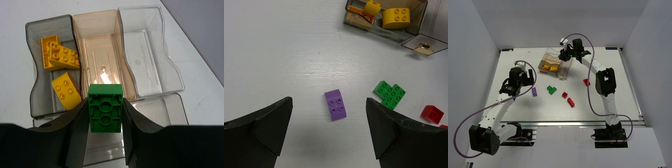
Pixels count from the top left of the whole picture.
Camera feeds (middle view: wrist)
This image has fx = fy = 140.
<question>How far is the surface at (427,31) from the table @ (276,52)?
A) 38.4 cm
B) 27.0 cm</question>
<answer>A)</answer>
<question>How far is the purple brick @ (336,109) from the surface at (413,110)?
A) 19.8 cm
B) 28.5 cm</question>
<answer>A)</answer>
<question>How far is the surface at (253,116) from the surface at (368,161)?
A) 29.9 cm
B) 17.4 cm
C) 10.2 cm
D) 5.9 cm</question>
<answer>A)</answer>
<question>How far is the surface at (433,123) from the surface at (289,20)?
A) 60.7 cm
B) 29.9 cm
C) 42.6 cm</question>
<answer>C)</answer>
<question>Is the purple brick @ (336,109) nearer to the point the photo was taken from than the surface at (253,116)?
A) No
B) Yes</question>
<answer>A)</answer>
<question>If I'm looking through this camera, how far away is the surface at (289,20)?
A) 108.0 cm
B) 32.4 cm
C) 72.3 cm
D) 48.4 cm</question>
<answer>B)</answer>
